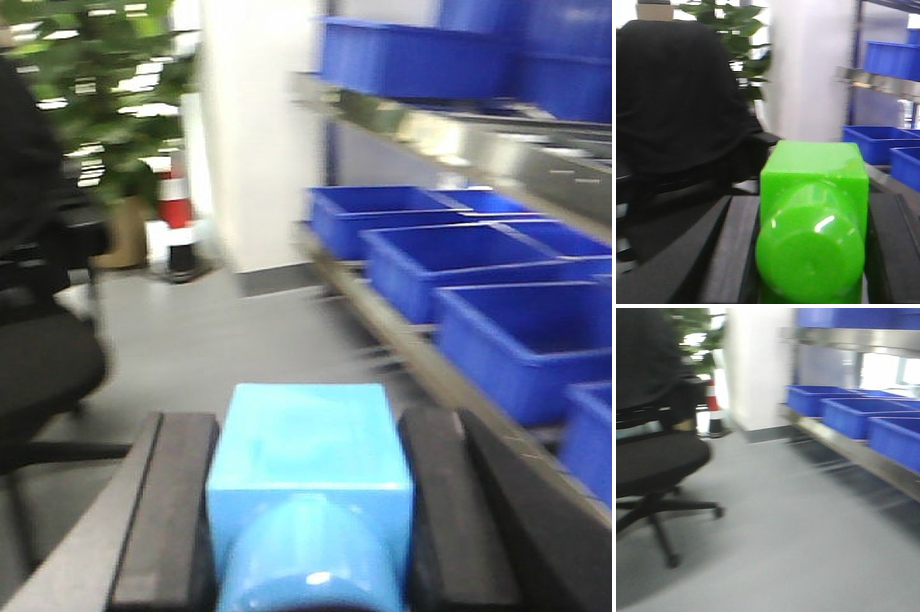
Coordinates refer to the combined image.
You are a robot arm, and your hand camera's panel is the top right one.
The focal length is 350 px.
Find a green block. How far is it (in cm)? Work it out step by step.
Position in the image: (812, 176)
Opposite edges: (760, 219), (866, 225)
Apparent size = √((866 - 760)² + (225 - 219)²) = 106 px
Real size ≈ 2.8 cm
Distance = focal length · real size / apparent size = 350 · 2.8 / 106 = 9.2 cm
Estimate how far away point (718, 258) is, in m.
0.082
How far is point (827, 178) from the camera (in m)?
0.094
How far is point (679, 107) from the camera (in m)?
1.427
